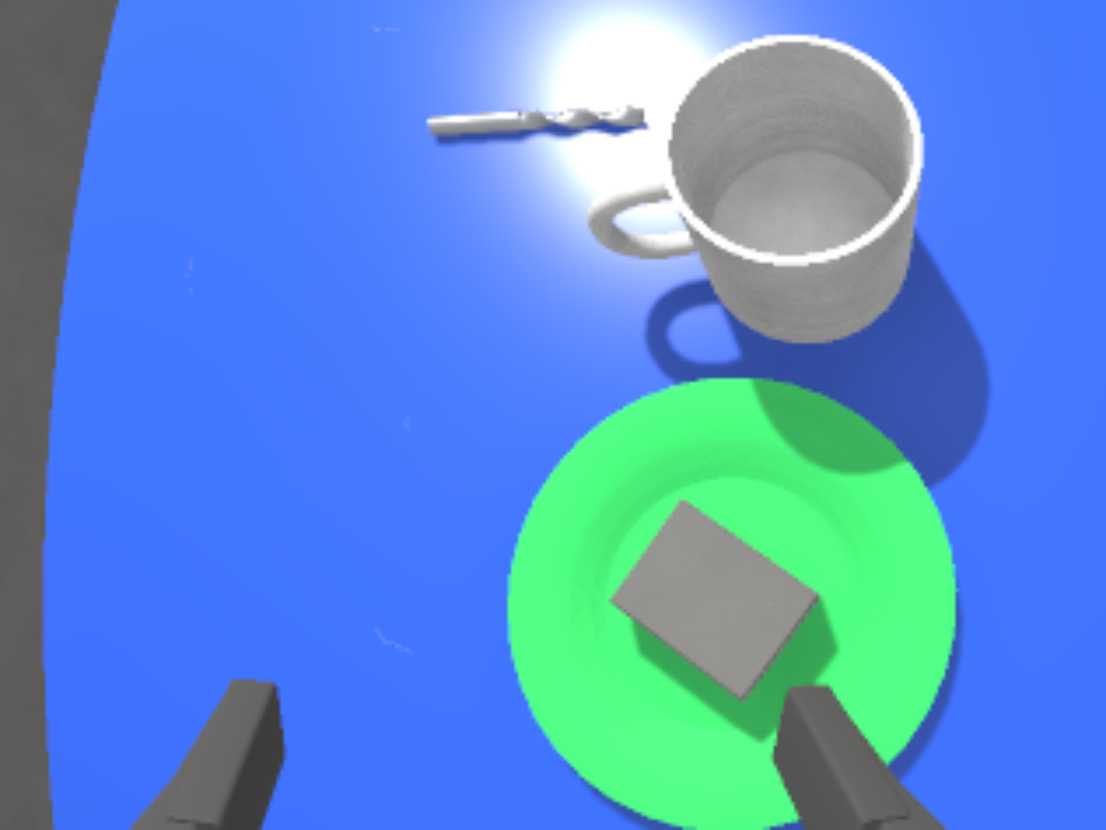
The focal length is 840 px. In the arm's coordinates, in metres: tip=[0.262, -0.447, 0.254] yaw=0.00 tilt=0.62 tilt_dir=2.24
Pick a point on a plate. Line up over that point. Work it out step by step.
Plate: at (782, 502)
Where the gripper would land if lowered vertically: (695, 665)
Error right in the picture ≈ 0.030 m
Error up in the picture ≈ 0.061 m
Picture right, in the arm's axes = (cos(yaw), sin(yaw)) = (cos(0.00), sin(0.00)) = (1.000, 0.000)
Picture up, in the arm's axes = (-sin(yaw), cos(yaw)) = (0.000, 1.000)
Move = error right × picture right + error up × picture up = 0.030 × (1.000, 0.000) + 0.061 × (0.000, 1.000) = (0.030, 0.061) m
New position = tip + move = (0.262, -0.447) + (0.030, 0.061) = (0.292, -0.386) m
Distance to move = √(0.030² + 0.061²) = 0.068 m
Lined up already (within 0.02 m)? 0.068 ≥ 0.02, so no
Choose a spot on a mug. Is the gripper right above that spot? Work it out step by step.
Mug: at (785, 187)
Where the gripper would land if lowered vertically: (695, 665)
Error right in the picture ≈ 0.041 m
Error up in the picture ≈ 0.194 m
Picture right, in the arm's axes = (cos(yaw), sin(yaw)) = (cos(0.00), sin(0.00)) = (1.000, 0.000)
Picture up, in the arm's axes = (-sin(yaw), cos(yaw)) = (0.000, 1.000)
Move = error right × picture right + error up × picture up = 0.041 × (1.000, 0.000) + 0.194 × (0.000, 1.000) = (0.041, 0.194) m
New position = tip + move = (0.262, -0.447) + (0.041, 0.194) = (0.303, -0.253) m
Distance to move = √(0.041² + 0.194²) = 0.198 m
Lined up (within 0.02 m)? 0.198 ≥ 0.02, so no
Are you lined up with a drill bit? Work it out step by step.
Drill bit: at (533, 120)
Where the gripper would land if lowered vertically: (695, 665)
Error right in the picture ≈ -0.074 m
Error up in the picture ≈ 0.247 m
Picture right, in the arm's axes = (cos(yaw), sin(yaw)) = (cos(0.00), sin(0.00)) = (1.000, 0.000)
Picture up, in the arm's axes = (-sin(yaw), cos(yaw)) = (0.000, 1.000)
Move = error right × picture right + error up × picture up = -0.074 × (1.000, 0.000) + 0.247 × (0.000, 1.000) = (-0.074, 0.247) m
New position = tip + move = (0.262, -0.447) + (-0.074, 0.247) = (0.188, -0.200) m
Distance to move = √((-0.074)² + 0.247²) = 0.258 m
Lined up (within 0.02 m)? 0.258 ≥ 0.02, so no
